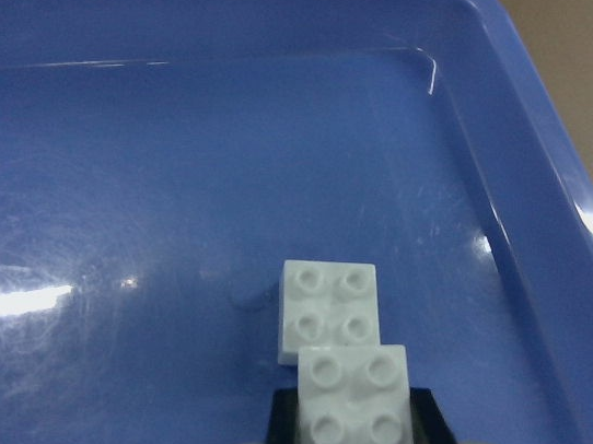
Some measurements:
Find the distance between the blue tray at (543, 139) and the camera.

19.5 cm

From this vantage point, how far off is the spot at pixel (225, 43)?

23.4 cm

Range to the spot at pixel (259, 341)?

17.8 cm

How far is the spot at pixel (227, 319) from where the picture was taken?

18.1 cm

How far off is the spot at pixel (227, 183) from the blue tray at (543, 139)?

12.6 cm

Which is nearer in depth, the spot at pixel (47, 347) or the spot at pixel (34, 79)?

The spot at pixel (47, 347)

